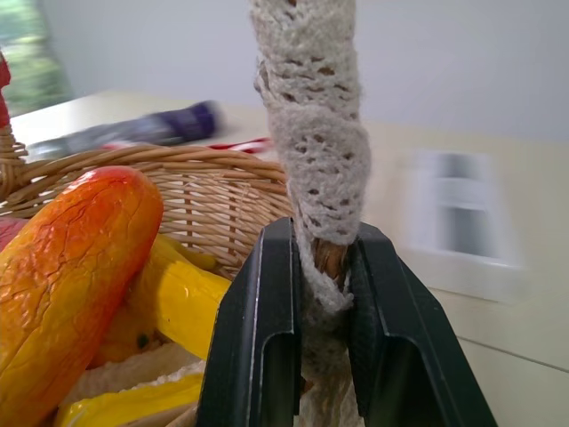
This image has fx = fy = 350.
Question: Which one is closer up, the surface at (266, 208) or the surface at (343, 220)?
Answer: The surface at (343, 220)

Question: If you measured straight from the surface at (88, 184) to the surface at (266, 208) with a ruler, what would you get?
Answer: 4.0 inches

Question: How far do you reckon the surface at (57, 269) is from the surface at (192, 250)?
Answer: 4.4 inches

